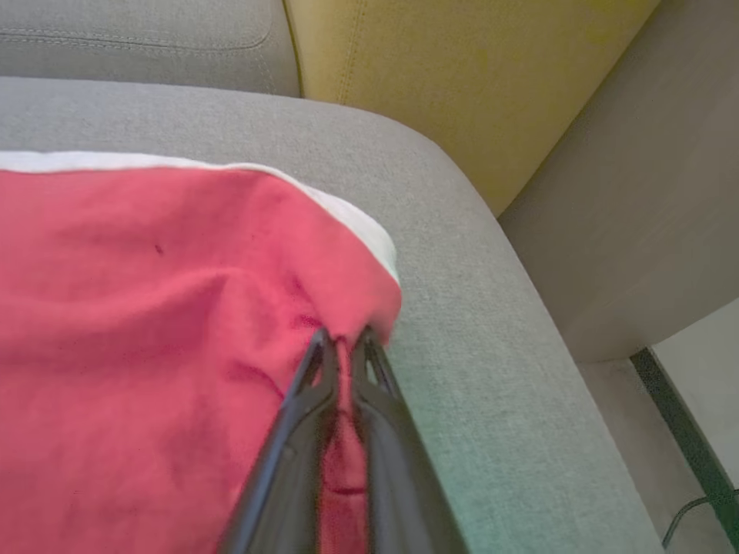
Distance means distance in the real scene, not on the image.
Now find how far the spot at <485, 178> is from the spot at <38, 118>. Approx. 42.5 cm.
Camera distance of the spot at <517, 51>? Approx. 36.3 cm.
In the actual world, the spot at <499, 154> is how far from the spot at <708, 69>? Approx. 18.6 cm.
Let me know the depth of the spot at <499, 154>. Approx. 45.4 cm.
